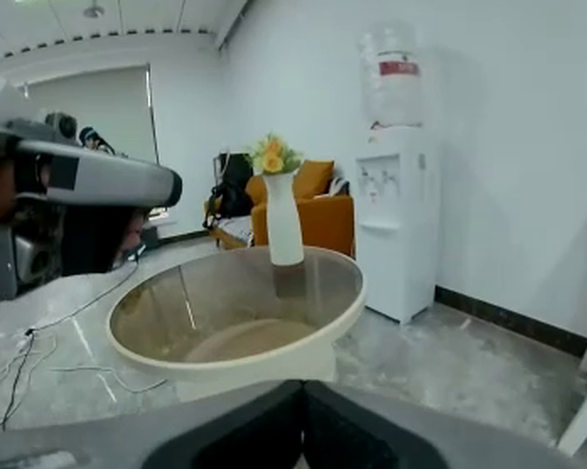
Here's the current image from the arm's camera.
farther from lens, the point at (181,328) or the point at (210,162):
the point at (210,162)
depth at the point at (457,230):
1.077 m
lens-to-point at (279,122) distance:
2.407 m
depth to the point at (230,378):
0.322 m
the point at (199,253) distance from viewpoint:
2.924 m
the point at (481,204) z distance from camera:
0.957 m
